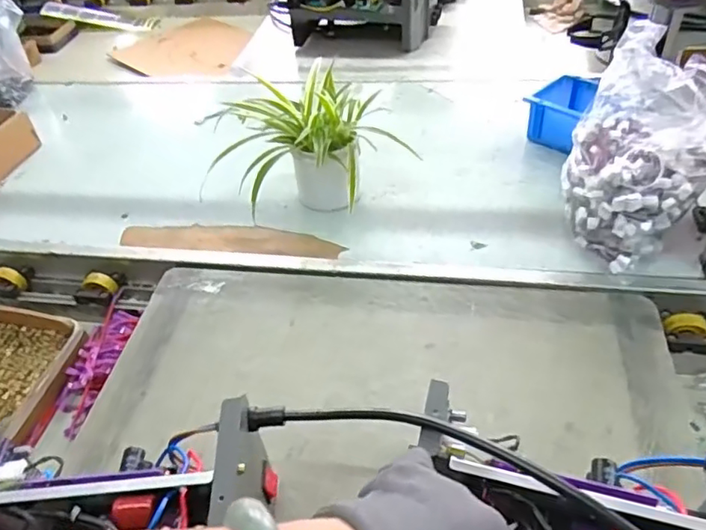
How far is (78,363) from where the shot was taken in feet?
2.360

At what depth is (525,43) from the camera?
1204 millimetres

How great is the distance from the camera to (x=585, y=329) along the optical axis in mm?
639

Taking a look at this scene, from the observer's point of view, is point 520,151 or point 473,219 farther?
point 520,151

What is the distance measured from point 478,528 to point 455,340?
0.351 m

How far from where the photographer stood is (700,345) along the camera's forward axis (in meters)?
0.649

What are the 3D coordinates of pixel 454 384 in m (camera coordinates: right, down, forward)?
(0.104, 0.123, 0.603)

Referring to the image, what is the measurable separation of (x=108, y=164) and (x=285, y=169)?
13.53 inches

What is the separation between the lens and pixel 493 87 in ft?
3.443

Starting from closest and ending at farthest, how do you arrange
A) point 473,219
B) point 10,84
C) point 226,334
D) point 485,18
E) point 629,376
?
1. point 629,376
2. point 226,334
3. point 473,219
4. point 10,84
5. point 485,18

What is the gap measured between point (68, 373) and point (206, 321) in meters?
0.192

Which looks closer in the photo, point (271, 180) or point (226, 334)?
point (226, 334)

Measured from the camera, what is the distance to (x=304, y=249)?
76.9 cm

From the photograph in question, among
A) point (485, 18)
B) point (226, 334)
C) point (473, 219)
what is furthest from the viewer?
point (485, 18)

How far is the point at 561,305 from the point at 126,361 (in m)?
0.498

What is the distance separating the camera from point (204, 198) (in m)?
0.812

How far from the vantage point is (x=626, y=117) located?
2.258 ft

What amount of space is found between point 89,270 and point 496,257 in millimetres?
545

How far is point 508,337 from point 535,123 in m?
0.386

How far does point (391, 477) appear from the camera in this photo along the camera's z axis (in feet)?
1.072

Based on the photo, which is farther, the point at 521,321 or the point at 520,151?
the point at 520,151

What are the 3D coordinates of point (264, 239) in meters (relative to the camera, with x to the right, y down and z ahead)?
(-0.122, -0.034, 0.788)

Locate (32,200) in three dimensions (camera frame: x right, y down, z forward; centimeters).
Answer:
(-51.3, -10.3, 90.7)
